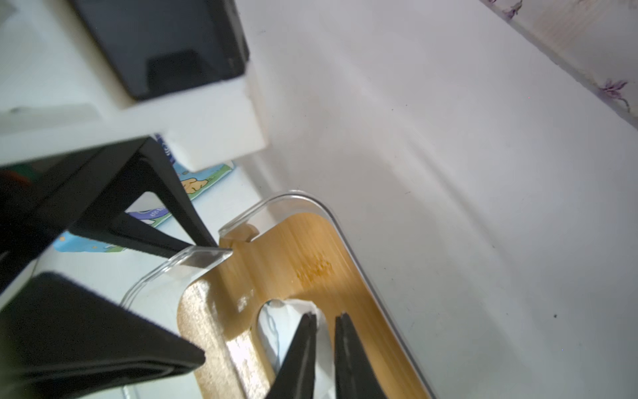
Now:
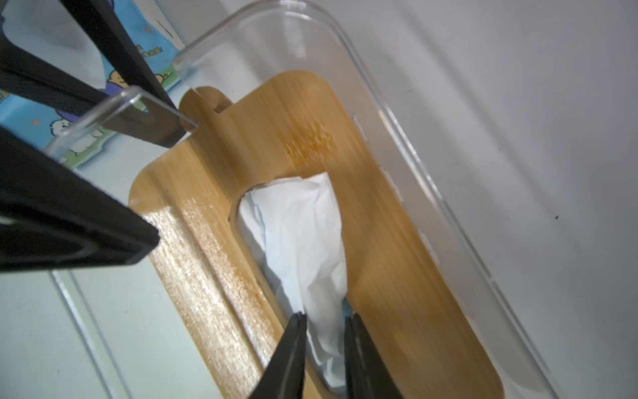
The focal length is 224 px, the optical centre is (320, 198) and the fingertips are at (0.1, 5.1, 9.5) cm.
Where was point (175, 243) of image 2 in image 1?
[212, 349]
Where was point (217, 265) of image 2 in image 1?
[242, 369]
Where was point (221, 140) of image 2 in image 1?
[248, 263]
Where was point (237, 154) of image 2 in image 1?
[259, 275]
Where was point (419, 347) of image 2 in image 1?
out of view
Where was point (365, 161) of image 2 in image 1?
[356, 284]
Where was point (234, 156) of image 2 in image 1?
[256, 276]
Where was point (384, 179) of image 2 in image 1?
[370, 298]
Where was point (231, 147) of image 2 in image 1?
[258, 268]
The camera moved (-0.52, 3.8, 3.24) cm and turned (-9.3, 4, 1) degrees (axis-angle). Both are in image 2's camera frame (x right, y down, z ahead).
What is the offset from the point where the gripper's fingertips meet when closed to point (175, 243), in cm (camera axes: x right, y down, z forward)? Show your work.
Same point in image 1: (212, 349)
Lens distortion: small, but non-square pixels can throw off triangulation
Estimated depth ≈ 10.0 cm
Right of the camera = (x - centre x) × depth / focal length = (175 - 320) × 10.0 / 224 = -6.5 cm
Down from the camera = (y - centre y) × depth / focal length = (243 - 198) × 10.0 / 224 = 2.0 cm
From the fingertips = (right, down, depth) - fingertips = (-6.5, 2.0, 10.0) - (0.1, 5.1, 9.5) = (-6.6, -3.1, 0.5) cm
Would the fingertips close on that exact spot? no
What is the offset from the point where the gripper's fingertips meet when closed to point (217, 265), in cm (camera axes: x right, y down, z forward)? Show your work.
Same point in image 1: (242, 369)
Lens distortion: small, but non-square pixels can throw off triangulation
Estimated depth ≈ 9.7 cm
Right of the camera ≈ -4.4 cm
Down from the camera ≈ 2.7 cm
From the fingertips = (right, down, depth) - fingertips = (-4.4, 2.7, 9.7) - (0.1, 5.1, 9.5) = (-4.5, -2.4, 0.2) cm
Would the fingertips close on that exact spot? no
